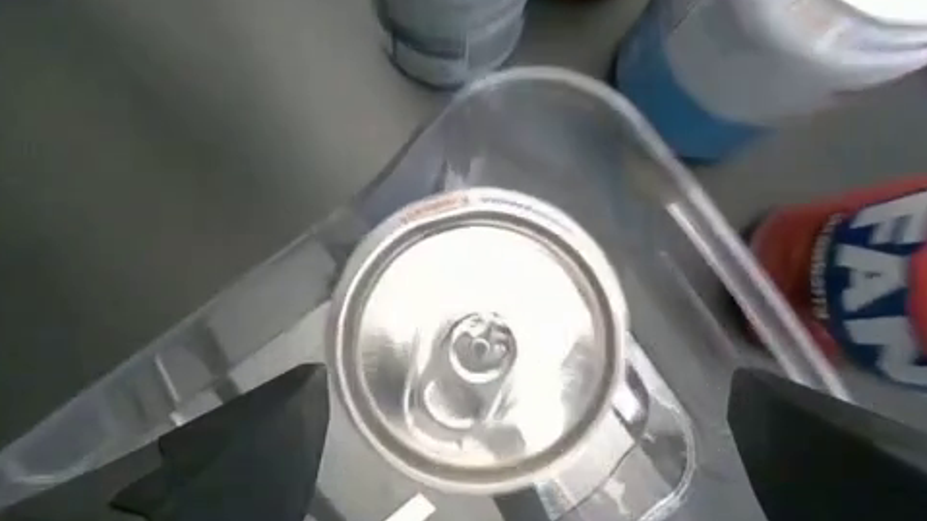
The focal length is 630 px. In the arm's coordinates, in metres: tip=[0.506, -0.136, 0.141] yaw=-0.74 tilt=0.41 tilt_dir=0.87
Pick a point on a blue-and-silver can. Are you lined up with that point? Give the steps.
Blue-and-silver can: at (480, 355)
Where the gripper would land: (530, 377)
Error right in the picture ~ -0.009 m
Error up in the picture ~ 0.004 m
Picture right, in the arm's axes = (cos(yaw), sin(yaw)) = (cos(-0.74), sin(-0.74)) = (0.738, -0.674)
Picture up, in the arm's axes = (-sin(yaw), cos(yaw)) = (0.674, 0.738)
Move = error right * picture right + error up * picture up = -0.009 * (0.738, -0.674) + 0.004 * (0.674, 0.738) = (-0.004, 0.009) m
Target = tip + move = (0.506, -0.136) + (-0.004, 0.009) = (0.502, -0.127) m
Distance to move = sqrt((-0.004)**2 + 0.009**2) = 0.010 m
Lined up (within 0.02 m)? 0.010 < 0.02, so yes
